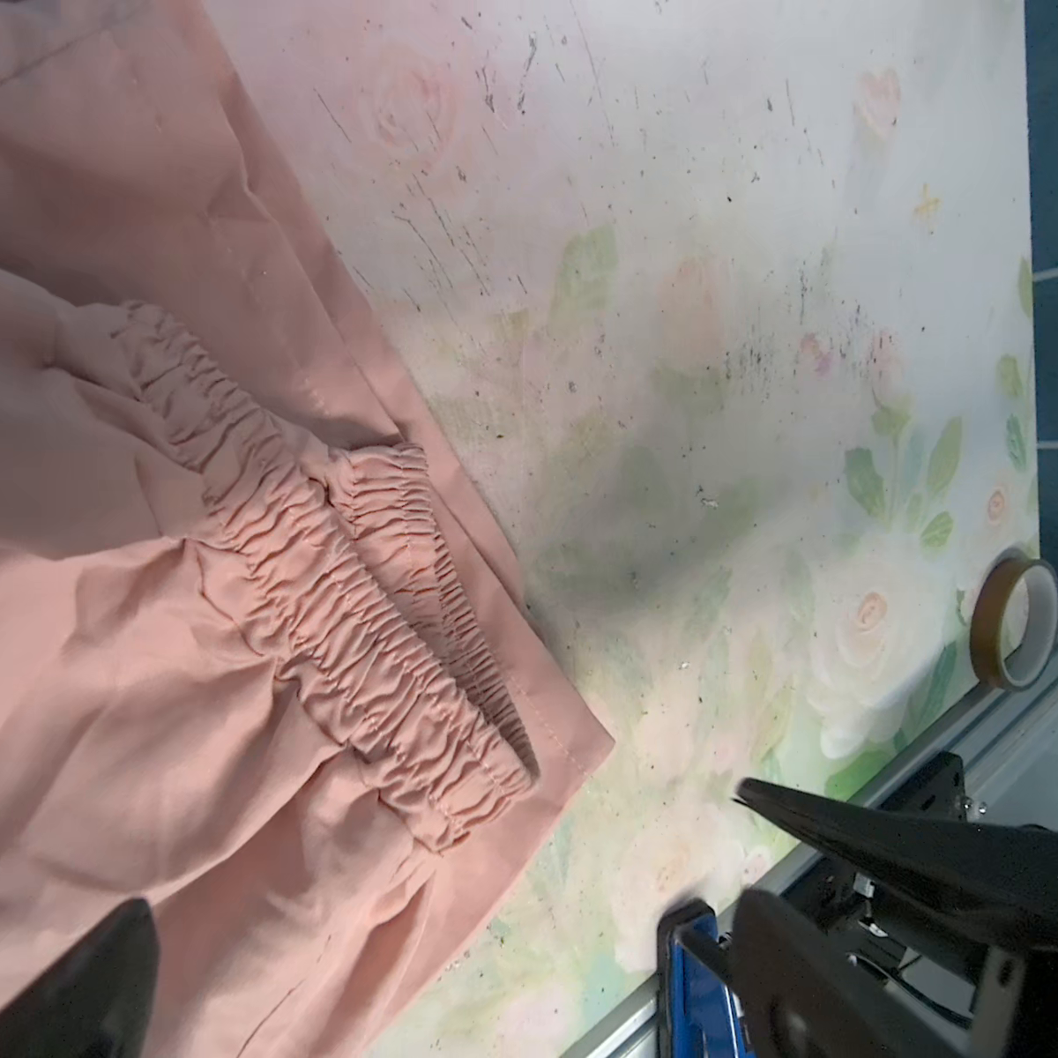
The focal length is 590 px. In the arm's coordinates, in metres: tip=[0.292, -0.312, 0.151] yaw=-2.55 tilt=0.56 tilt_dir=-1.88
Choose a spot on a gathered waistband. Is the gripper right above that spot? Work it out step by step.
Gathered waistband: at (343, 632)
Where the gripper would land: (295, 709)
Gap right in the image ≈ 0.016 m
Gap up in the image ≈ 0.020 m
Image right, in the arm's axes = (cos(yaw), sin(yaw)) = (cos(-2.55), sin(-2.55)) = (-0.830, -0.558)
Image up, in the arm's axes = (-sin(yaw), cos(yaw)) = (0.558, -0.830)
Move = gap right · image right + gap up · image up = 0.016 · (-0.830, -0.558) + 0.020 · (0.558, -0.830) = (-0.002, -0.026) m
New position = tip + move = (0.292, -0.312) + (-0.002, -0.026) = (0.290, -0.338) m
Distance to move = √((-0.002)² + (-0.026)²) = 0.026 m
Lined up (within 0.02 m)? 0.026 ≥ 0.02, so no
